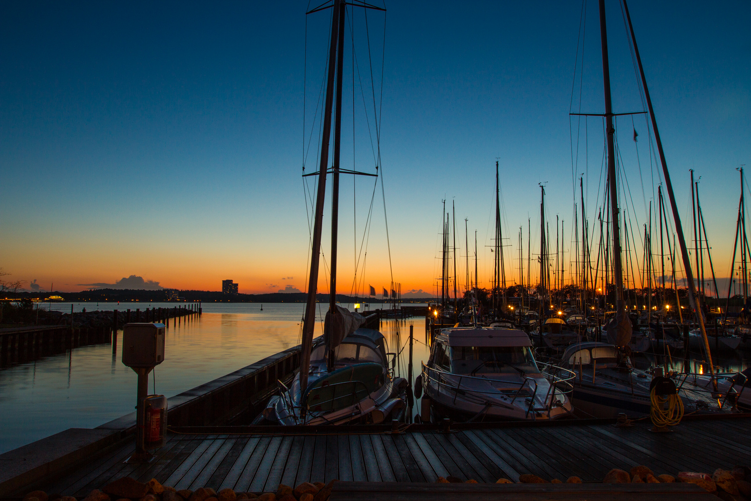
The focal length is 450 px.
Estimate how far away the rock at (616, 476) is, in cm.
470.3
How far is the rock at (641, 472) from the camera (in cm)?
489.5
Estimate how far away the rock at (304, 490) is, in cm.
449.2
